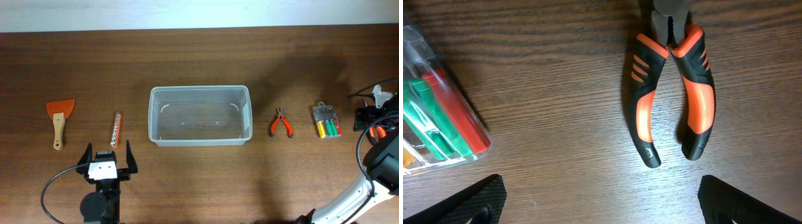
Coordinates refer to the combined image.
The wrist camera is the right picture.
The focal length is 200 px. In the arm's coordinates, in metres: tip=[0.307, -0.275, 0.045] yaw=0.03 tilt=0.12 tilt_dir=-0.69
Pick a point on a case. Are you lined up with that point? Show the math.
Case: at (434, 118)
Going straight down, the gripper lands at: (594, 124)
Gap right in the image ≈ -0.095 m
Gap up in the image ≈ 0.015 m
Image right, in the arm's axes = (cos(yaw), sin(yaw)) = (cos(0.03), sin(0.03)) = (1.000, 0.030)
Image up, in the arm's axes = (-sin(yaw), cos(yaw)) = (-0.030, 1.000)
Move = gap right · image right + gap up · image up = -0.095 · (1.000, 0.030) + 0.015 · (-0.030, 1.000) = (-0.095, 0.012) m
New position = tip + move = (0.307, -0.275) + (-0.095, 0.012) = (0.212, -0.263) m
Distance to move = √((-0.095)² + 0.012²) = 0.096 m
Lined up (within 0.02 m)? 0.096 ≥ 0.02, so no
